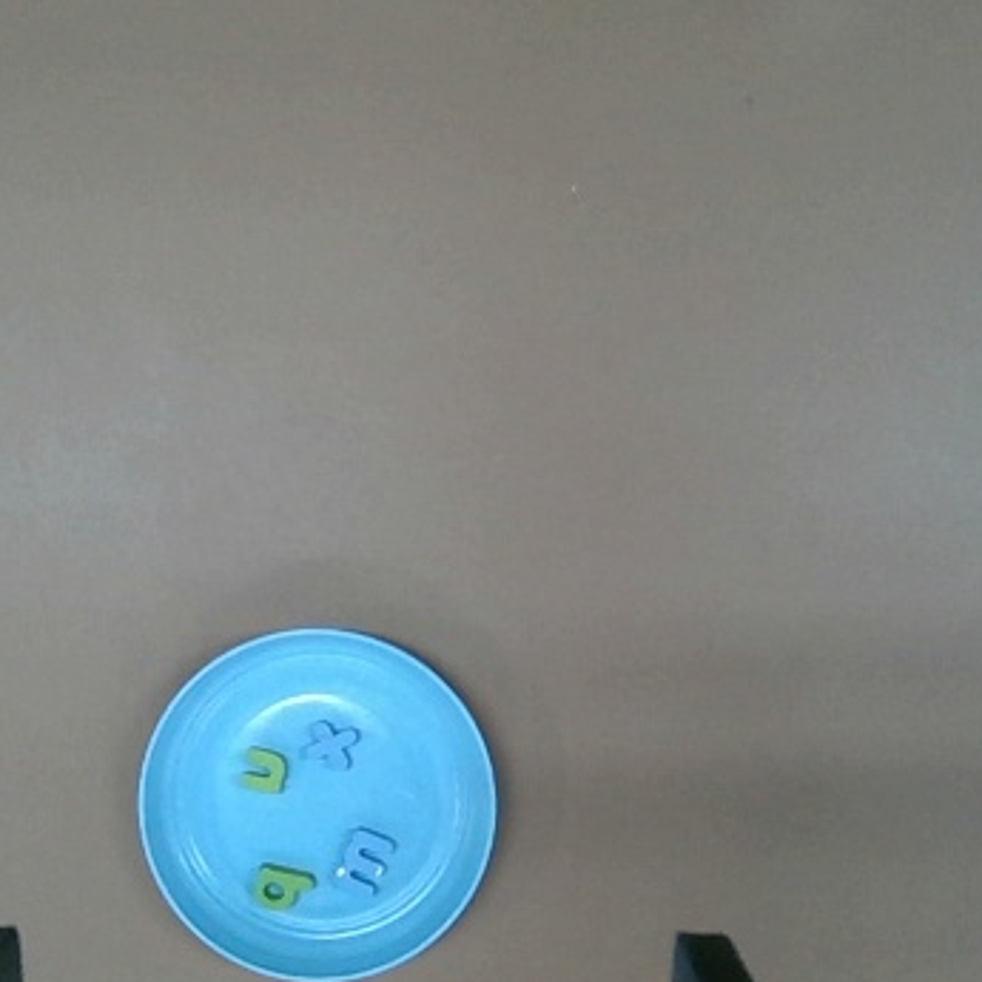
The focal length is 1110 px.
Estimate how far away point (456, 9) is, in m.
0.62
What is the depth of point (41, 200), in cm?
63.1
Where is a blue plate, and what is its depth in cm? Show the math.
Pixel: (314, 772)
Edge pixels: (140, 805), (493, 805)
Apparent size = 493 - 140 = 353 px
Real size ≈ 19.8 cm
Depth = focal length × real size / apparent size = 1110 × 19.8 / 353 = 62.3 cm
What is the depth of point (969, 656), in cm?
63.1
